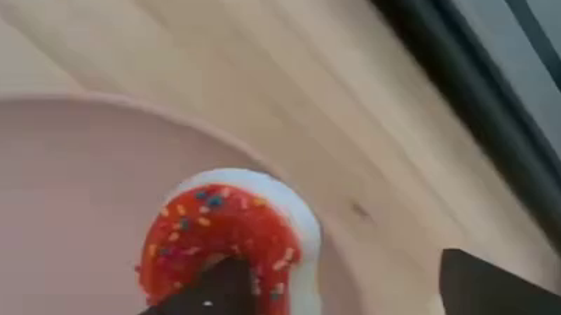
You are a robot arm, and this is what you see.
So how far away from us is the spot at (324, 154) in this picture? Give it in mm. 177 mm, roughly.
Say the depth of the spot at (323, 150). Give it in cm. It's 17.7 cm away.
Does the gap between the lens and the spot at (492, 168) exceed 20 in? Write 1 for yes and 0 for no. 0
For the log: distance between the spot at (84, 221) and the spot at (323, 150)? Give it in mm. About 87 mm apart.
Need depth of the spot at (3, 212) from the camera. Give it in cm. The camera is 14.0 cm from the spot at (3, 212).
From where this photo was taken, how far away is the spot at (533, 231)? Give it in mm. 214 mm.
